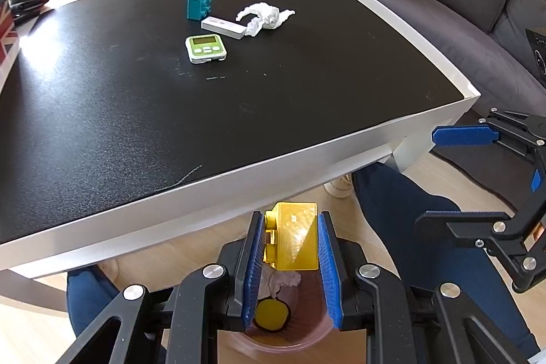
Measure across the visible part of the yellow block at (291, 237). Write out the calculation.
True size: about 3.1 cm
Edge pixels: (291, 202), (291, 271)
Apparent size = 271 - 202 = 69 px
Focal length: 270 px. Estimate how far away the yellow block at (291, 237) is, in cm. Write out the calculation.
Depth = focal length * true size / apparent size = 270 * 3.1 / 69 = 12.1 cm
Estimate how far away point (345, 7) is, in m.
0.438
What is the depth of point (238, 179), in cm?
20.0
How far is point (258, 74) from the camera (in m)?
0.258
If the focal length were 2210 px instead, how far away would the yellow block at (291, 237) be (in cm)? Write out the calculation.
Depth = focal length * true size / apparent size = 2210 * 3.1 / 69 = 99.3 cm
